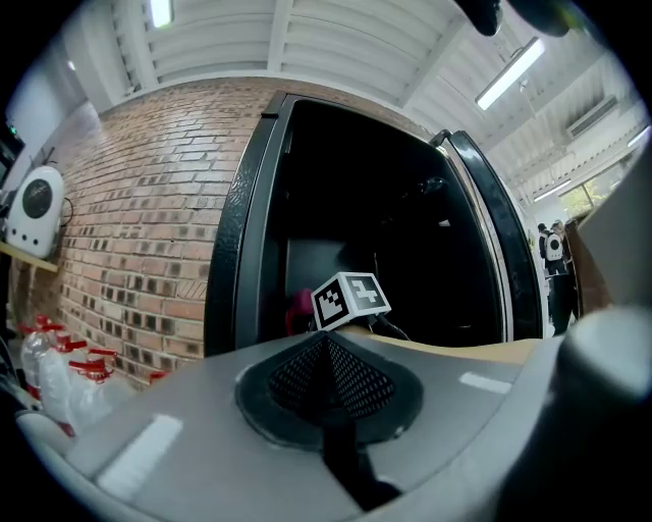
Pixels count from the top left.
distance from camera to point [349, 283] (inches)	7.7
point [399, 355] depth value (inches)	2.6
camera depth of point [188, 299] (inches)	13.8
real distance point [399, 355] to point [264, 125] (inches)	9.1
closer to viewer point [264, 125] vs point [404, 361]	point [404, 361]
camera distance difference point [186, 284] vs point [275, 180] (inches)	9.5
